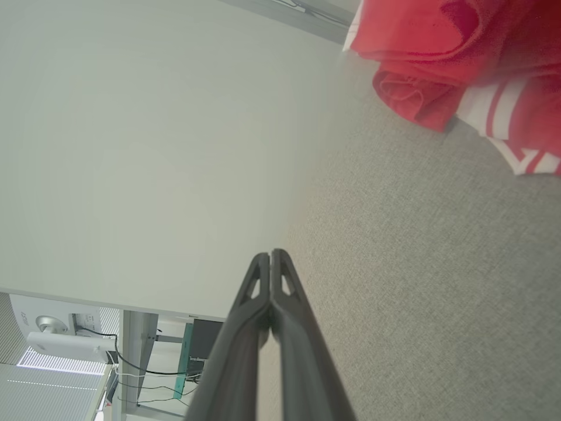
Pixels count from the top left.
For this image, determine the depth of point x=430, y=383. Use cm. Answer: 16.9 centimeters
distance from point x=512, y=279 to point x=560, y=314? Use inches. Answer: 0.9 inches
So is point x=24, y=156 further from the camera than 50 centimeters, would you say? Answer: Yep
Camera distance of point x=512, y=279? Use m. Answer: 0.142 meters
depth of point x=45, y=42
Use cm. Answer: 63.3 centimeters
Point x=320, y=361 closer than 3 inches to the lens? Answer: Yep
